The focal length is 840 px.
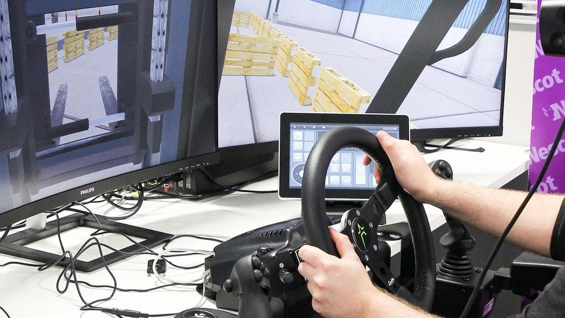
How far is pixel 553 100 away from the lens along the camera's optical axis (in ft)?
7.06

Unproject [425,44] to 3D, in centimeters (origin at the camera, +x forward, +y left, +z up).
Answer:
(209, -36, 29)

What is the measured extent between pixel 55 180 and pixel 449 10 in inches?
42.1

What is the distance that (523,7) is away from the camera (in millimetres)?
2394

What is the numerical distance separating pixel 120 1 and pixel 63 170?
33 centimetres

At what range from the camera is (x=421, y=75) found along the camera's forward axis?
2102mm

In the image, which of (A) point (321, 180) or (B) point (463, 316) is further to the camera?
(B) point (463, 316)

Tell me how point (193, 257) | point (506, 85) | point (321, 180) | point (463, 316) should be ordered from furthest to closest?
1. point (506, 85)
2. point (193, 257)
3. point (463, 316)
4. point (321, 180)

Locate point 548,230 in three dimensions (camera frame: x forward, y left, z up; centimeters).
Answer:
(147, -48, -13)

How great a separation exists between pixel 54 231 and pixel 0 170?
0.34 m

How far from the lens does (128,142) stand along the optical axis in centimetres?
168

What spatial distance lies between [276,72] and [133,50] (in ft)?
1.41

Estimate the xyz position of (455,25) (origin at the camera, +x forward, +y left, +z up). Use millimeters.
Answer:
(2102, -438, 340)

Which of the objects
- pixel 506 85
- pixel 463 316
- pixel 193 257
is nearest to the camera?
pixel 463 316

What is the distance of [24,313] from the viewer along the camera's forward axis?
137 cm

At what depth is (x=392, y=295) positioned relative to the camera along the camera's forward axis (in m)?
1.19

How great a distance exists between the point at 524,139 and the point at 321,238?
1550 millimetres

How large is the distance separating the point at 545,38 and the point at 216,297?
667 mm

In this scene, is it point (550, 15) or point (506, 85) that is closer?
point (550, 15)

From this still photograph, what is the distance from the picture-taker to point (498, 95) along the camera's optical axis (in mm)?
2171

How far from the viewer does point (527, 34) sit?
7.89 ft

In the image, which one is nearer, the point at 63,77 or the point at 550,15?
the point at 550,15

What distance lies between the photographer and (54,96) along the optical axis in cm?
150
